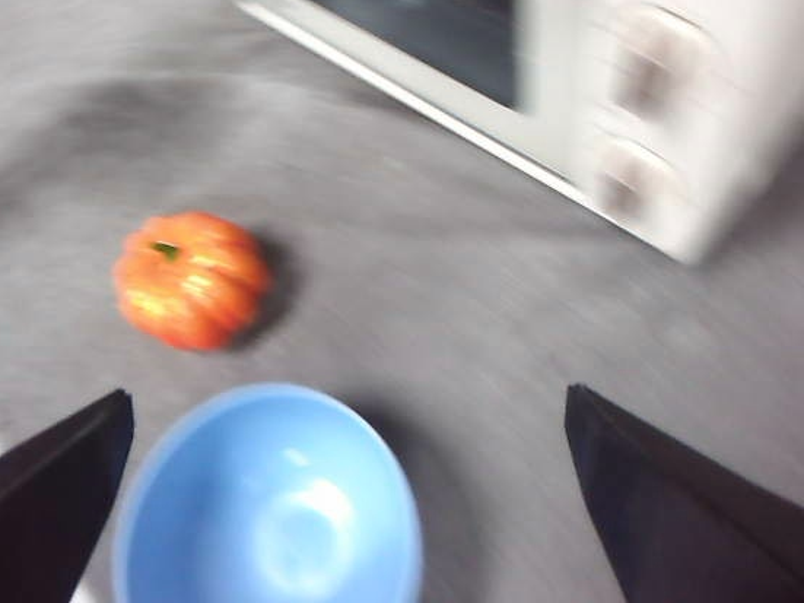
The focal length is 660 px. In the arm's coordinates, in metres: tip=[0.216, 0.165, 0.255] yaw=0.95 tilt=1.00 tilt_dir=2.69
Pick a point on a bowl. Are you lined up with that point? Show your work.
Bowl: pixel (269, 492)
Going straight down, the gripper lands at: (465, 591)
Offset right in the picture: about -0.098 m
Offset up in the picture: about 0.048 m
Picture right, in the arm's axes = (cos(yaw), sin(yaw)) = (cos(0.95), sin(0.95)) = (0.582, 0.813)
Picture up, in the arm's axes = (-sin(yaw), cos(yaw)) = (-0.813, 0.582)
Move = offset right * picture right + offset up * picture up = -0.098 * (0.582, 0.813) + 0.048 * (-0.813, 0.582) = (-0.096, -0.052) m
New position = tip + move = (0.216, 0.165) + (-0.096, -0.052) = (0.120, 0.113) m
Distance to move = sqrt((-0.096)^2 + (-0.052)^2) = 0.109 m
Lined up (within 0.02 m)? 0.109 >= 0.02, so no
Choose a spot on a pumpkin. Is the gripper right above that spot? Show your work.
Pumpkin: pixel (190, 278)
Going straight down, the gripper lands at: (465, 591)
Offset right in the picture: about -0.134 m
Offset up in the picture: about 0.151 m
Picture right, in the arm's axes = (cos(yaw), sin(yaw)) = (cos(0.95), sin(0.95)) = (0.582, 0.813)
Picture up, in the arm's axes = (-sin(yaw), cos(yaw)) = (-0.813, 0.582)
Move = offset right * picture right + offset up * picture up = -0.134 * (0.582, 0.813) + 0.151 * (-0.813, 0.582) = (-0.201, -0.021) m
New position = tip + move = (0.216, 0.165) + (-0.201, -0.021) = (0.015, 0.144) m
Distance to move = sqrt((-0.201)^2 + (-0.021)^2) = 0.202 m
Lined up (within 0.02 m)? 0.202 >= 0.02, so no
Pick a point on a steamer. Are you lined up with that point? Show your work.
Steamer: pixel (483, 34)
Going straight down, the gripper lands at: (465, 591)
Offset right in the picture: about 0.041 m
Offset up in the picture: about 0.230 m
Picture right, in the arm's axes = (cos(yaw), sin(yaw)) = (cos(0.95), sin(0.95)) = (0.582, 0.813)
Picture up, in the arm's axes = (-sin(yaw), cos(yaw)) = (-0.813, 0.582)
Move = offset right * picture right + offset up * picture up = 0.041 * (0.582, 0.813) + 0.230 * (-0.813, 0.582) = (-0.163, 0.167) m
New position = tip + move = (0.216, 0.165) + (-0.163, 0.167) = (0.053, 0.332) m
Distance to move = sqrt((-0.163)^2 + 0.167^2) = 0.233 m
Lined up (within 0.02 m)? 0.233 >= 0.02, so no
